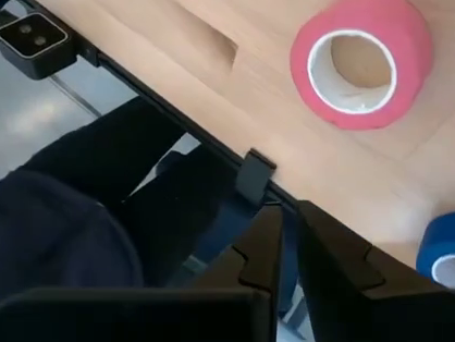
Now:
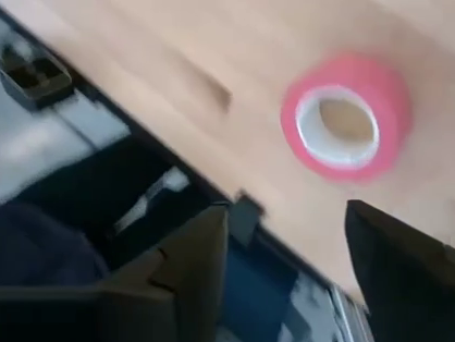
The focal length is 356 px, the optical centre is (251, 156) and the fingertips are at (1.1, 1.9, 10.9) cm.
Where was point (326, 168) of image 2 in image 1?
[340, 117]
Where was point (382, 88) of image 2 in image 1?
[400, 25]
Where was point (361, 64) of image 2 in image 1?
[376, 0]
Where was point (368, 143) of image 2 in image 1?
[385, 87]
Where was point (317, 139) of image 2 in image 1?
[330, 88]
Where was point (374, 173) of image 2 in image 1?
[393, 119]
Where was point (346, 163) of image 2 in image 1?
[362, 111]
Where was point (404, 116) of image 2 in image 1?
[424, 54]
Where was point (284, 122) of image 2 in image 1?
[294, 71]
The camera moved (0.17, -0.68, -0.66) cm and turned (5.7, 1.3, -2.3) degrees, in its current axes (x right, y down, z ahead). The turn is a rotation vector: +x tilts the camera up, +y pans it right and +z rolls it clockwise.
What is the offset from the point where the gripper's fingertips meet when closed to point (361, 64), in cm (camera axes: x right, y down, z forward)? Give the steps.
Match in image 1: (376, 0)
Lens distortion: small
Without the rotation = (376, 0) rotated by (-5.7, -1.3, 2.3) degrees = (368, 46)
Shift in y = 46 - 64 = -18 px
Pixels from centre = 46 - 156 = -110 px
Depth = (focal length × move down - pixels from centre × move ahead) / shift = (356 × (-0.68) - (-110) × (-0.66)) / (-18) = (-242.08 - 72.6) / (-18) = -314.68 / (-18) = 17.5 cm
Right of the camera = (x - centre x) × depth / focal length = (361 - 251) × 17.5 / 356 = 5.4 cm
Down from the camera = (y - centre y) × depth / focal length = (64 - 156) × 17.5 / 356 = -4.5 cm
From the fingertips = (right, down, depth) - fingertips = (5.4, -4.5, 17.5) - (1.1, 1.9, 10.9) = (4.3, -6.4, 6.6) cm
Between the fingers? no
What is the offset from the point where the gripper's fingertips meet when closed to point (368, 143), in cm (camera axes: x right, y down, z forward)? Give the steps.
Match in image 1: (385, 87)
Lens distortion: small
Without the rotation = (385, 87) rotated by (-5.7, -1.3, 2.3) degrees = (376, 129)
Shift in y = 129 - 143 = -14 px
Pixels from centre = 129 - 156 = -27 px
Depth = (focal length × move down - pixels from centre × move ahead) / shift = (356 × (-0.68) - (-27) × (-0.66)) / (-14) = (-242.08 - 17.82) / (-14) = -259.9 / (-14) = 18.6 cm
Right of the camera = (x - centre x) × depth / focal length = (368 - 251) × 18.6 / 356 = 6.1 cm
Down from the camera = (y - centre y) × depth / focal length = (143 - 156) × 18.6 / 356 = -0.7 cm
From the fingertips = (right, down, depth) - fingertips = (6.1, -0.7, 18.6) - (1.1, 1.9, 10.9) = (5.0, -2.6, 7.7) cm
Between the fingers? no
